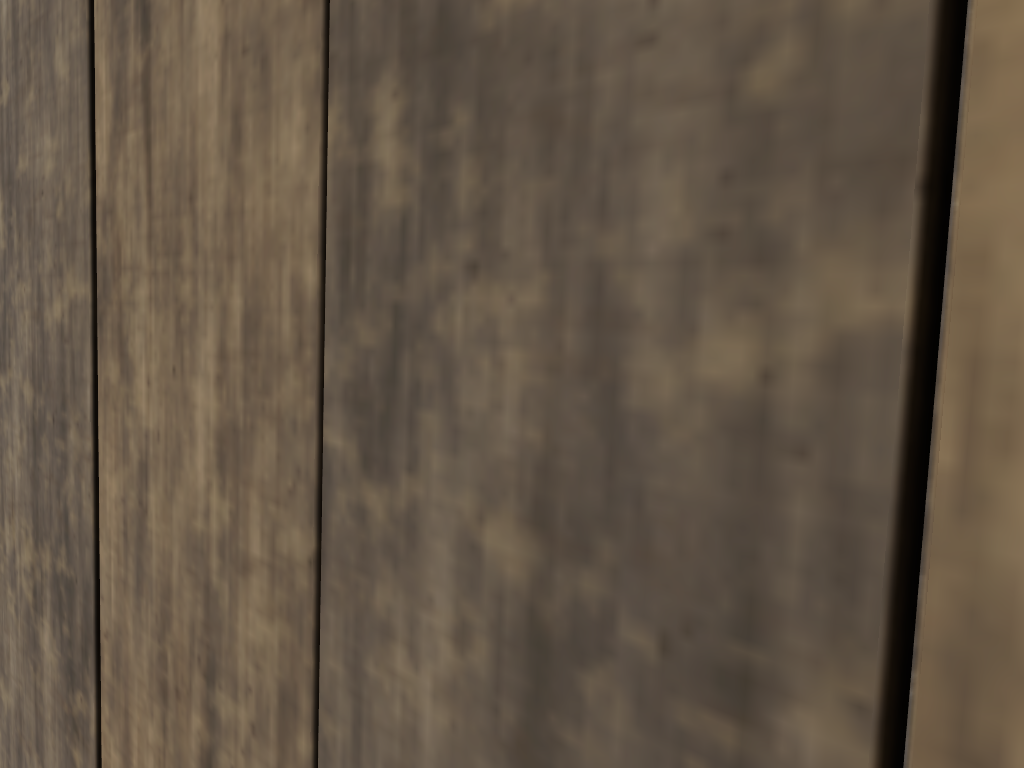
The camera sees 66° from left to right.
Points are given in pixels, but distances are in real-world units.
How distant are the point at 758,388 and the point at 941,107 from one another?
57mm

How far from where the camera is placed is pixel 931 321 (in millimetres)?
138

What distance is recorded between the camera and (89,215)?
0.40 metres

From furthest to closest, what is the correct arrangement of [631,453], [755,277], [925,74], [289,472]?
1. [289,472]
2. [631,453]
3. [755,277]
4. [925,74]

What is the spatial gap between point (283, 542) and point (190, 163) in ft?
0.52

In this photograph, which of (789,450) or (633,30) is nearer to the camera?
(789,450)

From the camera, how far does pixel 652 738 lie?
0.17 m

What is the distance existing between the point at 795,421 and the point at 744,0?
0.266 ft

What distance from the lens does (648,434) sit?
171mm

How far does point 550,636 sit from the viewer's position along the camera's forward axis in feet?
0.63

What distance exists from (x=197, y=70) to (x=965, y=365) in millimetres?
298

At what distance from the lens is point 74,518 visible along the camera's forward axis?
0.43 metres

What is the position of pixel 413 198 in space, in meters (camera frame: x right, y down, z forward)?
(-0.028, -0.052, 0.223)

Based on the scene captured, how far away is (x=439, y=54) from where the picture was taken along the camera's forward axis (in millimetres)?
213

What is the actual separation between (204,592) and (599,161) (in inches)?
9.89

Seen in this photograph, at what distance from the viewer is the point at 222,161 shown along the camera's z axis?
304mm

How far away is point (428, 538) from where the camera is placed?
0.22 metres

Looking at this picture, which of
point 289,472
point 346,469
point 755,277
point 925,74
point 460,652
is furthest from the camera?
point 289,472

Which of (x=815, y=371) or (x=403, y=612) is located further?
(x=403, y=612)

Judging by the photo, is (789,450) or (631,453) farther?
(631,453)

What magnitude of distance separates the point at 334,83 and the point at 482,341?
4.11 inches

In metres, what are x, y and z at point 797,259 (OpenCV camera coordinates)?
(0.053, -0.023, 0.147)

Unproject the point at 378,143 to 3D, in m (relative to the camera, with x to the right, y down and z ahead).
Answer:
(-0.039, -0.071, 0.233)
